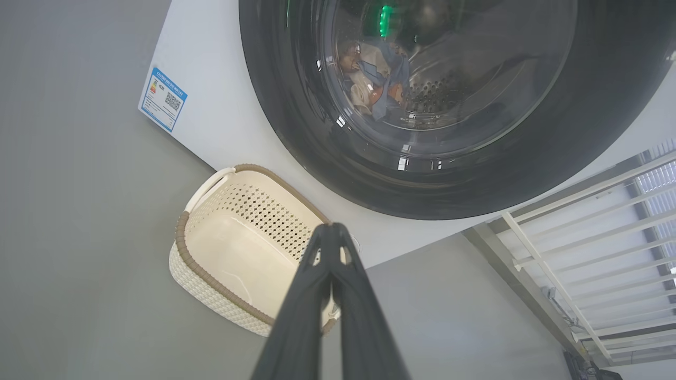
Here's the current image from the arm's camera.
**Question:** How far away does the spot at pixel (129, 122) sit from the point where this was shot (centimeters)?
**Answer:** 45.7

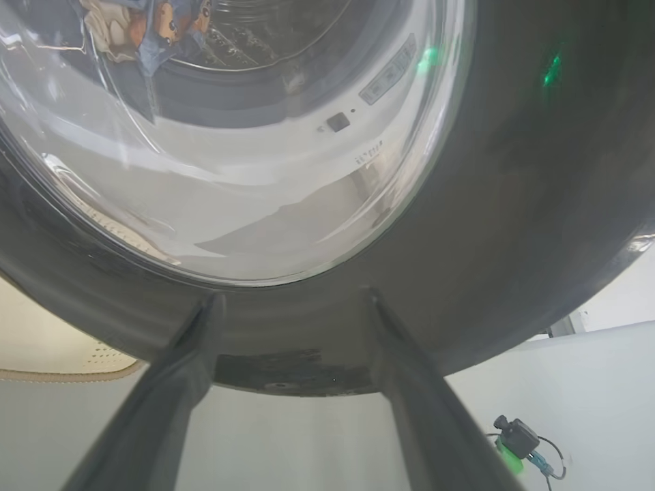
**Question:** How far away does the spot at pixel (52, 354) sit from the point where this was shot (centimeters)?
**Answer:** 42.0

